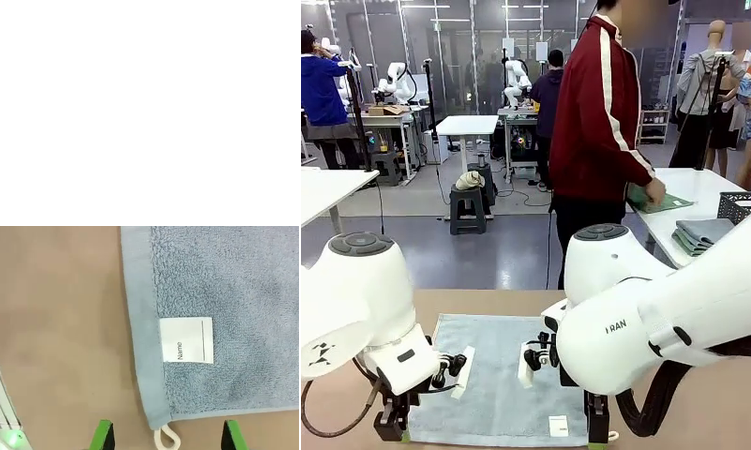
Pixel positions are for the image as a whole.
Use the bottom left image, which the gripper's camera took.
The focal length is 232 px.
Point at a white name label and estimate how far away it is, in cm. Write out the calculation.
Pixel: (186, 340)
Endpoints: (161, 340), (212, 340)
Size in pixels = 212 - 161 = 51 px
Real size ~ 3.4 cm
Distance from the camera = focal length * real size / size in pixels = 232 * 3.4 / 51 = 15.5 cm
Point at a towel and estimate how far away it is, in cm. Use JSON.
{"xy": [262, 296], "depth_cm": 13.6}
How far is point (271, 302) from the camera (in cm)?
13.8
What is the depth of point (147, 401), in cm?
17.1
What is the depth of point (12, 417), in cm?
36.1
